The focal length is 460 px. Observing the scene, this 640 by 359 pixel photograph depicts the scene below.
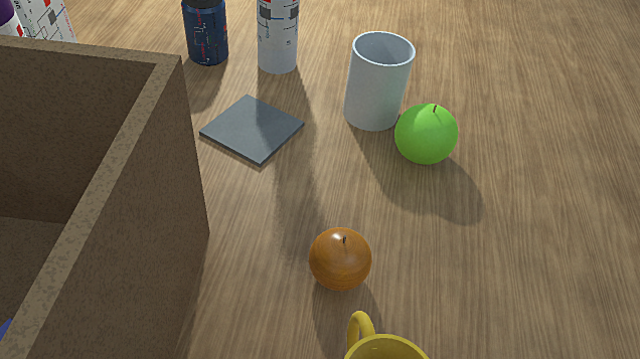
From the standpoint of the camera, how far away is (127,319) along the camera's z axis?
0.28 m

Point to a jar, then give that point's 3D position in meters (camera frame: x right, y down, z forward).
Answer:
(204, 22), at (-0.160, -0.218, 0.640)

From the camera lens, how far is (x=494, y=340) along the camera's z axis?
0.44 metres

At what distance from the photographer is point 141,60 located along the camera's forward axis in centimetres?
32.2

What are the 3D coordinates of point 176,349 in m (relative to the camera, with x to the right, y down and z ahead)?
(-0.129, 0.153, 0.405)

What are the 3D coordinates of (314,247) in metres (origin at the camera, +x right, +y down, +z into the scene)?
(-0.005, 0.066, 0.439)

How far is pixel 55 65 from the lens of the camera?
0.33 metres

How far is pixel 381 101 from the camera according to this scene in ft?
1.94

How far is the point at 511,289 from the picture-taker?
47.8 cm

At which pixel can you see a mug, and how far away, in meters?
[376,81], 0.570 meters

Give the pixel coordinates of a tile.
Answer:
(252, 130)

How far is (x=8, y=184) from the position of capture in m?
0.44

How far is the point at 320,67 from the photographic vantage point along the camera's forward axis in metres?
0.72

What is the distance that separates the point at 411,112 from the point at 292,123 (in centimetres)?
15.7

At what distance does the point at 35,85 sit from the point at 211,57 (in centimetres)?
35.9
